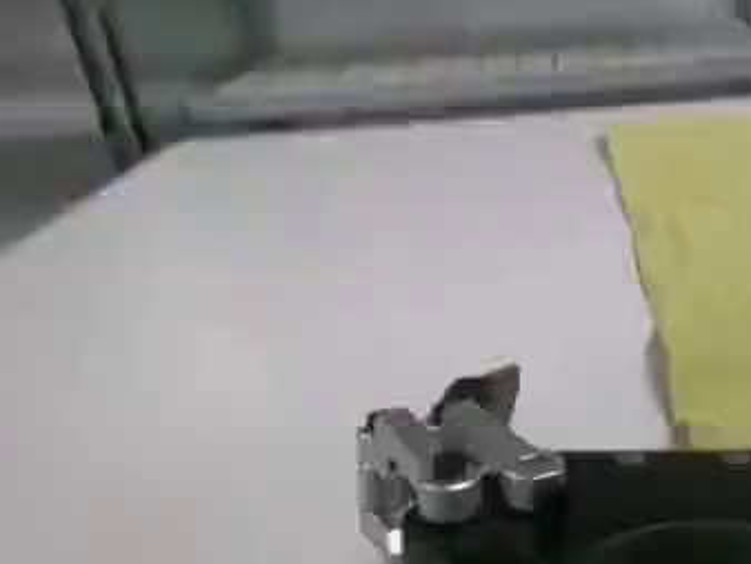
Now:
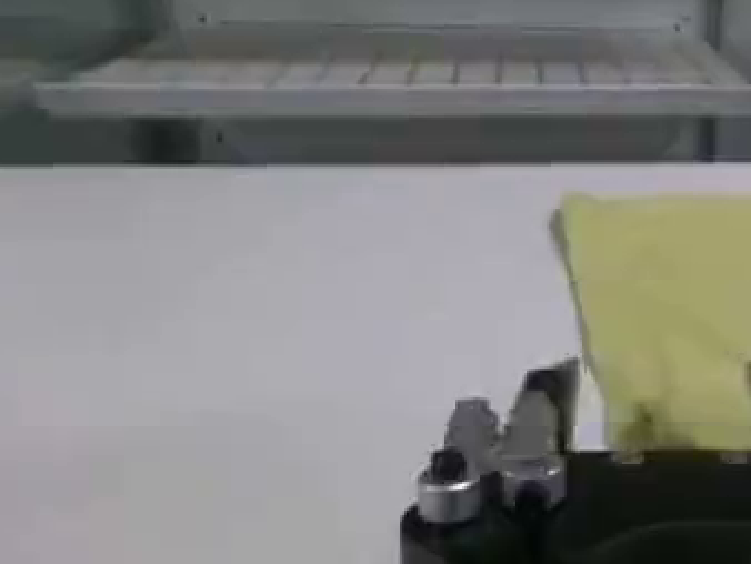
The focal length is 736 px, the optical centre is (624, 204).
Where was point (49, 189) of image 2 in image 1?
[251, 151]
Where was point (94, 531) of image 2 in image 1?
[353, 297]
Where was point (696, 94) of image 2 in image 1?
[731, 62]
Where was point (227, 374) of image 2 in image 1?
[403, 233]
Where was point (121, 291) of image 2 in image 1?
[322, 200]
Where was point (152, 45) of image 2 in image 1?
[268, 63]
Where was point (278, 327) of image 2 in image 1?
[428, 210]
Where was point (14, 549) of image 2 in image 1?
[314, 304]
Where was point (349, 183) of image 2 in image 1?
[455, 132]
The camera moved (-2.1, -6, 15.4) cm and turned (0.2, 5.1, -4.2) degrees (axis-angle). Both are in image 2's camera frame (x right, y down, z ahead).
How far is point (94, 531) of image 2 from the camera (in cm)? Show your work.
In image 1: (353, 297)
Lens distortion: small
With the camera's turn undone = (353, 297) rotated by (-0.2, -5.1, 4.2) degrees = (269, 280)
Disparity in y = 280 - 531 = -251 px
Pixels from centre = 280 - 204 = 76 px
Depth = (focal length * move down - pixels from centre * move ahead) / disparity = (736 * (-6) - 76 * 15.4) / (-251) = (-4416 - 1170.4) / (-251) = -5586.4 / (-251) = 22.3 cm
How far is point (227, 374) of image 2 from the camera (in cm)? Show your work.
In image 1: (403, 233)
Lens distortion: small
With the camera's turn undone = (403, 233) rotated by (-0.2, -5.1, 4.2) degrees = (328, 217)
Disparity in y = 217 - 374 = -157 px
Pixels from centre = 217 - 204 = 13 px
Depth = (focal length * move down - pixels from centre * move ahead) / disparity = (736 * (-6) - 13 * 15.4) / (-157) = (-4416 - 200.2) / (-157) = -4616.2 / (-157) = 29.4 cm
